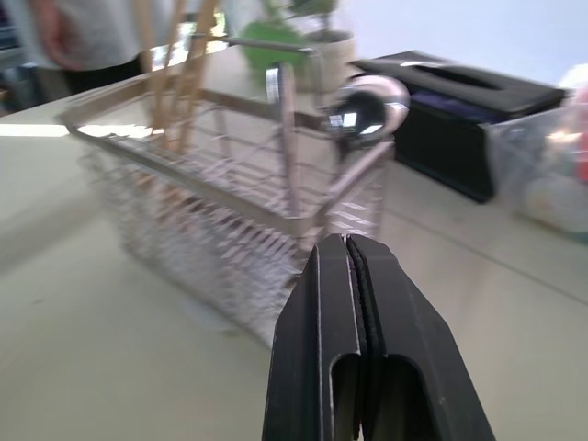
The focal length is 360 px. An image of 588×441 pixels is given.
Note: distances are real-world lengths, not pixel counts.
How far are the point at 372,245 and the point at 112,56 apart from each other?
3.443ft

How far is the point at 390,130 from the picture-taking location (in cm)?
20.3

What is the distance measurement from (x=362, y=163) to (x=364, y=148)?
0.128ft

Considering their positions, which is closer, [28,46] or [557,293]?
[557,293]

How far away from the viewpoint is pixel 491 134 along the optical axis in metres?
0.338

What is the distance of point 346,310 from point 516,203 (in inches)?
13.54

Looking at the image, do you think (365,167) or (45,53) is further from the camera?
(45,53)

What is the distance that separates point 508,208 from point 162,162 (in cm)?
32.6

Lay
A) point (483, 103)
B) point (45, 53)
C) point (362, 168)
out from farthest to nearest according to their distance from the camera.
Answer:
point (45, 53)
point (483, 103)
point (362, 168)

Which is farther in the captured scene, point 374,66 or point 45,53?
point 45,53

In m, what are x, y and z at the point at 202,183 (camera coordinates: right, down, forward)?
(-0.042, -0.018, 0.176)

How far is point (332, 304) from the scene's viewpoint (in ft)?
0.211

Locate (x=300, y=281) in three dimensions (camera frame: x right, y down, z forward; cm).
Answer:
(0.2, 1.2, 7.3)

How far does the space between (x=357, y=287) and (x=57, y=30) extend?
108.3 cm

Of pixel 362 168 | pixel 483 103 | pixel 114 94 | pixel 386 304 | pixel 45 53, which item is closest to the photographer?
pixel 386 304

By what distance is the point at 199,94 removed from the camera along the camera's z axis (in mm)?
246

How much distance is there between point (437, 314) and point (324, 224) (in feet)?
0.317

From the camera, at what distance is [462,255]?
314mm

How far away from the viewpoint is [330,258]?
75 mm

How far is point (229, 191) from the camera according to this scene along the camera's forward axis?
0.551ft

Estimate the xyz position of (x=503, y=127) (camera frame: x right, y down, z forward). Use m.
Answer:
(0.194, -0.085, 0.328)

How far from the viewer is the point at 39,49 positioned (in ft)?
2.911

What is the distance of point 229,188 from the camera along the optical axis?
16.9cm
